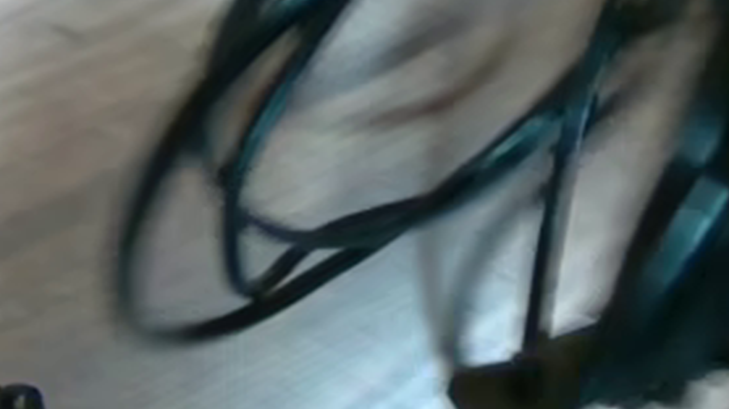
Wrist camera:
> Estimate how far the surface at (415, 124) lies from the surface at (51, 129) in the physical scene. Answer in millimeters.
102 millimeters.
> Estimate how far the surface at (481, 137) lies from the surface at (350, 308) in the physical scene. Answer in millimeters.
66 millimeters.
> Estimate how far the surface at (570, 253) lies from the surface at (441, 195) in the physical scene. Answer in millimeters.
49 millimeters.
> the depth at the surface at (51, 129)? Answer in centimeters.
24 centimeters.
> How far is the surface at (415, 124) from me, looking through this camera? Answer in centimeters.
26 centimeters.
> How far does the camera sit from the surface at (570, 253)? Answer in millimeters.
276 millimeters.
